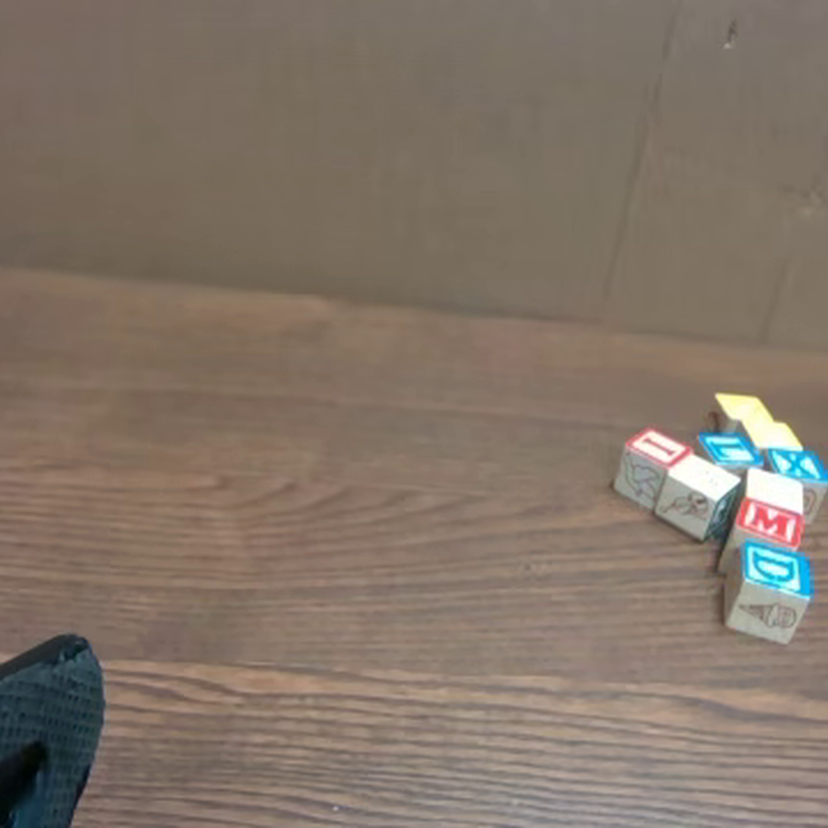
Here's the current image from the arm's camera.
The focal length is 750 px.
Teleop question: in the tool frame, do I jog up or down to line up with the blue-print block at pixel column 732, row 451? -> Shift down.
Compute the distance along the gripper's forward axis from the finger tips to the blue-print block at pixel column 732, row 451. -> Looks like 11.7 in.
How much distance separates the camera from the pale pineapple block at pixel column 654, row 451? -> Maybe 16.1 in.
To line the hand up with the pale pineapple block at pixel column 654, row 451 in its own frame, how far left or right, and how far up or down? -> Move 3.7 in right and 4.9 in down.
